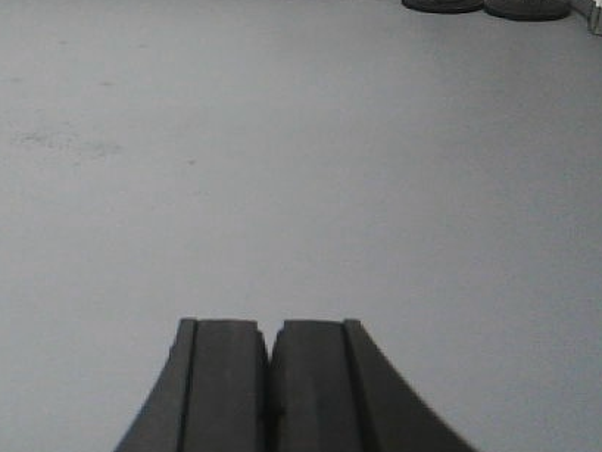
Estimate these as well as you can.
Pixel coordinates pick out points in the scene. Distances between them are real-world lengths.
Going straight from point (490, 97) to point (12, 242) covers 1.66 m.
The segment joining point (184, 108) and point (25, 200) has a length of 0.72 m.
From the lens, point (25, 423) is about 1.26 m away.
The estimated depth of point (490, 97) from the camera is 2.55 m.
